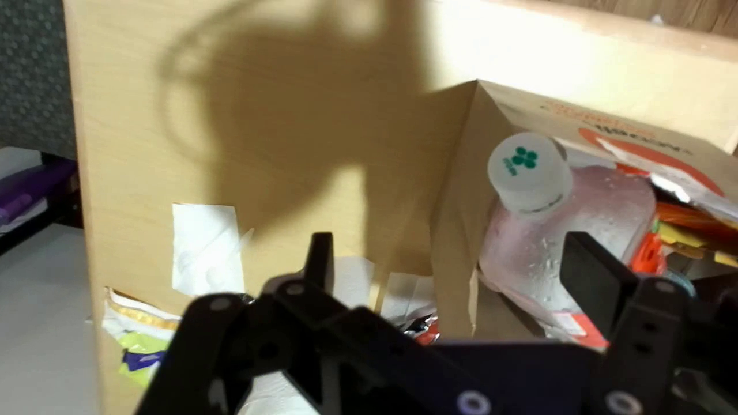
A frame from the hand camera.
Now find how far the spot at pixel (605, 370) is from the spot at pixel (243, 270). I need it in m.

Approximately 0.655 metres.

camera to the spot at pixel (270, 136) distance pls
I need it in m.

Approximately 0.590 metres.

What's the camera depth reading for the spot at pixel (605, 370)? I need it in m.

Approximately 0.076 metres.

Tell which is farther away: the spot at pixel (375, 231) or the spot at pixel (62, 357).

The spot at pixel (62, 357).

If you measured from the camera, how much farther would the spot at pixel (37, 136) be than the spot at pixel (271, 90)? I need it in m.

Approximately 0.443 metres.

